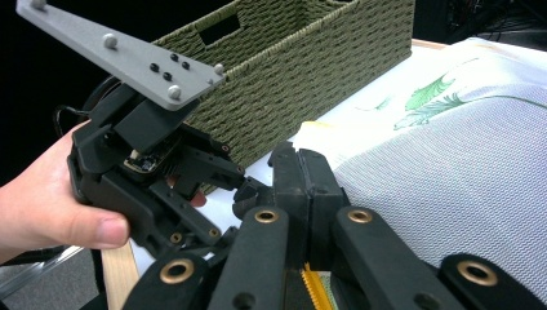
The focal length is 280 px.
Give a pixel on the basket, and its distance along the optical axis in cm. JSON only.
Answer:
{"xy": [310, 58], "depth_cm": 32.6}

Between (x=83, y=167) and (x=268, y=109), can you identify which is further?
(x=268, y=109)

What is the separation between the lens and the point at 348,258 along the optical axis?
6.4cm

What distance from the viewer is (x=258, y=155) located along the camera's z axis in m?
0.35

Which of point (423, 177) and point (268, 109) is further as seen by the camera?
point (268, 109)

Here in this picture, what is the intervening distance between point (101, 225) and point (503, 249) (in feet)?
0.56

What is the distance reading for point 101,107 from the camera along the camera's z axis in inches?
5.47

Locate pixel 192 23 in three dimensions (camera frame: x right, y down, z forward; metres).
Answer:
(-0.136, -0.222, 0.475)

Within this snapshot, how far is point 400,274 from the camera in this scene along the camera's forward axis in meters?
0.05

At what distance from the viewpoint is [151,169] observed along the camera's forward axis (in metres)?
0.15

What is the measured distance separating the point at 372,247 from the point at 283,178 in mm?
36

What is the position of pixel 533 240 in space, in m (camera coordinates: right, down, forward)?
(0.087, 0.029, 0.093)

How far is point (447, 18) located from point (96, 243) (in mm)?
1823

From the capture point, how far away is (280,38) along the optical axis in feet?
1.91

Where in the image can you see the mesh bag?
(450, 175)

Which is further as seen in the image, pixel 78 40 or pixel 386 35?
pixel 386 35

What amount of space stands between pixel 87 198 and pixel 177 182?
60mm

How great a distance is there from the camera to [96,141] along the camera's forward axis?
0.15 metres

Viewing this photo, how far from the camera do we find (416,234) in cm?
11.1
